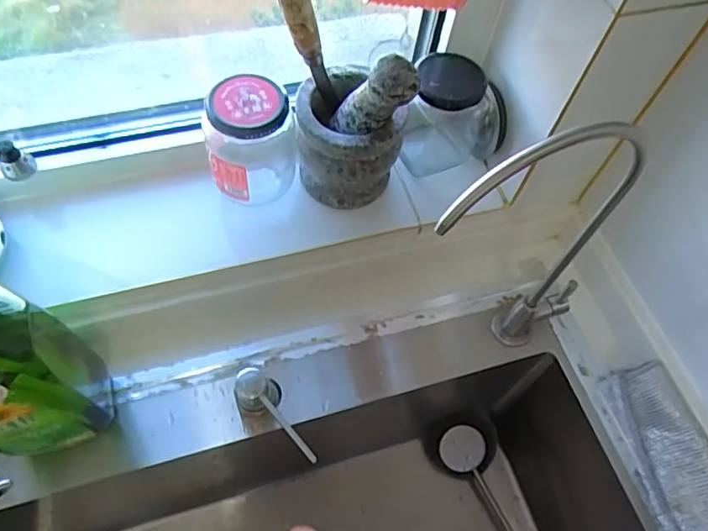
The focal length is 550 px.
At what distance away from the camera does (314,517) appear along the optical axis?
68.2 centimetres

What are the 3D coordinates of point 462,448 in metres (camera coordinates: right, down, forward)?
(0.135, 0.227, 0.687)

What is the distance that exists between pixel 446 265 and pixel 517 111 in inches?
7.28

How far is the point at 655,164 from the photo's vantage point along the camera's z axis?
505 millimetres

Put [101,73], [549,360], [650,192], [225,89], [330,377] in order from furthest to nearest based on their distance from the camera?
[330,377] > [101,73] > [549,360] > [650,192] > [225,89]

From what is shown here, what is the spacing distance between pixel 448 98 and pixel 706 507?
1.405ft

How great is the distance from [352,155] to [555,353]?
30.1cm

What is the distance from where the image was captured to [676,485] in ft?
1.66

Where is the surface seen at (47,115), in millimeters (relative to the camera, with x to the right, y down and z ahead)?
(-351, -172, 621)

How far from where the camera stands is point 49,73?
66.3cm

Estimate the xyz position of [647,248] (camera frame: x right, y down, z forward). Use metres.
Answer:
(0.284, -0.017, 0.538)

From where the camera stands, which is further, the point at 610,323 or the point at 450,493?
the point at 450,493

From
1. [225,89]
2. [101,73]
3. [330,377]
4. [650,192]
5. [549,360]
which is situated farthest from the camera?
[330,377]

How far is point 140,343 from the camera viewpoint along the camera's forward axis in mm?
548

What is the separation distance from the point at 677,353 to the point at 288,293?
0.40m

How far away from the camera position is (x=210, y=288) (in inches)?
22.77

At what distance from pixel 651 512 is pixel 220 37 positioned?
73.5cm

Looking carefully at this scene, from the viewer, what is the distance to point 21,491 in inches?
19.97

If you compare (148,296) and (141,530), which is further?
(141,530)

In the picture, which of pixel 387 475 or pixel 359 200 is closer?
pixel 359 200

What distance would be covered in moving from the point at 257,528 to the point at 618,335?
47.1cm

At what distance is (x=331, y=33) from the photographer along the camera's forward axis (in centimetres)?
74.6

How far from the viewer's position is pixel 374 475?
706 mm
